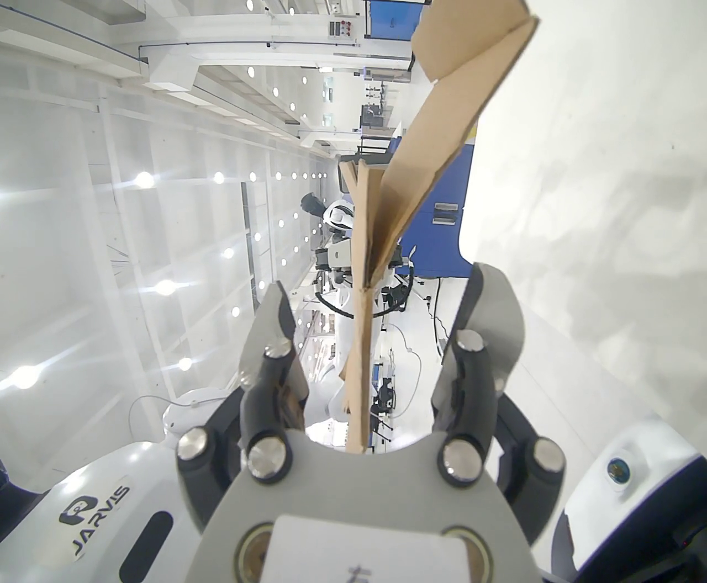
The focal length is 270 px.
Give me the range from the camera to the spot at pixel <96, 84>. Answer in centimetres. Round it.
306 cm.
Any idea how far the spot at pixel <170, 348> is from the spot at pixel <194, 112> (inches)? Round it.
171 in.
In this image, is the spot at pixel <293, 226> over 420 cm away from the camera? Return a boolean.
True
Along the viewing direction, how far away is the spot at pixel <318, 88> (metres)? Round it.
7.03 m.
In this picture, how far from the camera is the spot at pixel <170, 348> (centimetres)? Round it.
431 cm.
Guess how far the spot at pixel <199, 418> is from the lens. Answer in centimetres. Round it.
42 cm.
